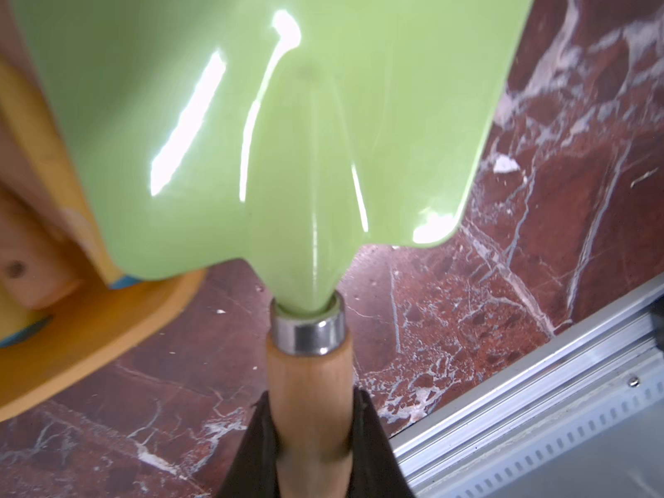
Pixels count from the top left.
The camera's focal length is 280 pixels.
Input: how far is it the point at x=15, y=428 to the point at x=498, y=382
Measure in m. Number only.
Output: 0.364
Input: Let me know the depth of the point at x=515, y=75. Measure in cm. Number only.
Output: 15.5
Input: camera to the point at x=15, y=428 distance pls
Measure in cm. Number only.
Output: 18.2
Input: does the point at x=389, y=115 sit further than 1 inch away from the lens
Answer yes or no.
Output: yes
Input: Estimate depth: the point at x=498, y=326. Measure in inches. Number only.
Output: 8.6
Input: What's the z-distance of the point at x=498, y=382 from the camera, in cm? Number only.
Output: 24.2
